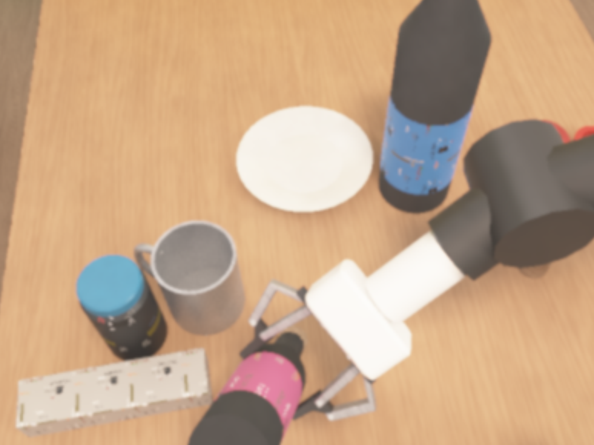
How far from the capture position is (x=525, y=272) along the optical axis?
71.8cm

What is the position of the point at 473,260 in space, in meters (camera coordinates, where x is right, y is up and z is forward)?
(0.128, -0.028, 0.465)

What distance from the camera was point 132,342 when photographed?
0.631m

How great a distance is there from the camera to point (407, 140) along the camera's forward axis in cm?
67.7

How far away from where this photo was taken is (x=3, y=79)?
1.949 metres

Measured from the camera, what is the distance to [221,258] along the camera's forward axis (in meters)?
0.707

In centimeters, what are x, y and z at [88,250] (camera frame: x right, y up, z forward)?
(-25.3, -3.4, 75.7)

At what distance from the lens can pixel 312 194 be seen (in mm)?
788

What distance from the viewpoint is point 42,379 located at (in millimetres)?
630

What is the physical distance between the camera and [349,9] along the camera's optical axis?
996 millimetres

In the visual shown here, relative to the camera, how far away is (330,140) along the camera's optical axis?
840mm

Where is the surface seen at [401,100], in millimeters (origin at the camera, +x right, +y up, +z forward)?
(105, 123, 644)
